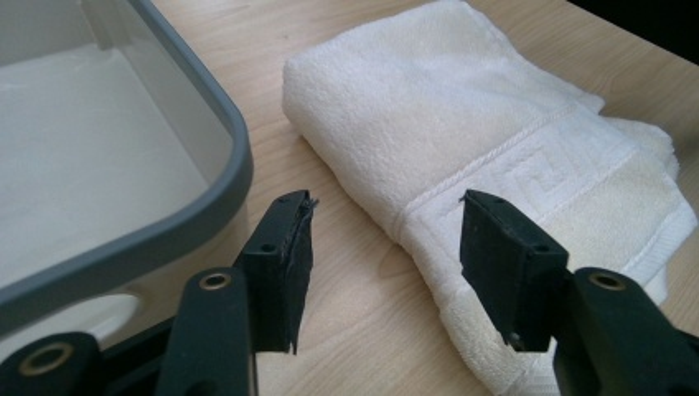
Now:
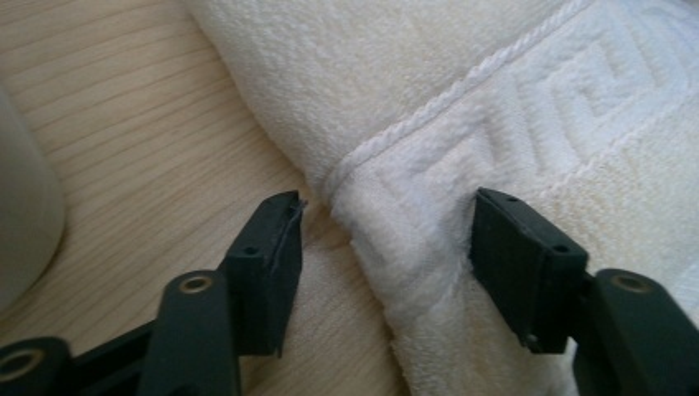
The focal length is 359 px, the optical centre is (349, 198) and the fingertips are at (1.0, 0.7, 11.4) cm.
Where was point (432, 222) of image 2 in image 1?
[452, 244]
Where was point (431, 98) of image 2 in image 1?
[445, 178]
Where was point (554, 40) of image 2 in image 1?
[513, 151]
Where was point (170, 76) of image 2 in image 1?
[294, 178]
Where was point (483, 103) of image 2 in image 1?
[475, 182]
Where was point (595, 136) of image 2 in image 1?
[546, 202]
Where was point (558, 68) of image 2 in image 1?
[517, 165]
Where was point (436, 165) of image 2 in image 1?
[452, 212]
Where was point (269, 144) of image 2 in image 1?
[359, 210]
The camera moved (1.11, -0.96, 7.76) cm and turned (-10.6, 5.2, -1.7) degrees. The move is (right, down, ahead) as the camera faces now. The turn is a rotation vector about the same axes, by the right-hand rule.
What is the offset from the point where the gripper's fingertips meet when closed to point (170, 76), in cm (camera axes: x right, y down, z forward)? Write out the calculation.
In image 1: (294, 178)
Lens distortion: small
Corrected for the turn = (294, 178) rotated by (10.6, -5.2, 1.7) degrees = (260, 107)
Parallax in x = 260 - 170 = 90 px
Pixels from centre = 260 - 349 = -89 px
Depth = (focal length × move right - pixels from centre × move ahead) / parallax = (359 × 1.11 - (-89) × 7.76) / 90 = (398.49 - (-690.64)) / 90 = 1089.13 / 90 = 12.1 cm
Right of the camera = (x - centre x) × depth / focal length = (170 - 349) × 12.1 / 359 = -6.0 cm
Down from the camera = (y - centre y) × depth / focal length = (76 - 198) × 12.1 / 359 = -4.1 cm
From the fingertips = (right, down, depth) - fingertips = (-6.0, -4.1, 12.1) - (1.0, 0.7, 11.4) = (-7.0, -4.8, 0.7) cm
If I closed now, would that point be between the fingertips? no
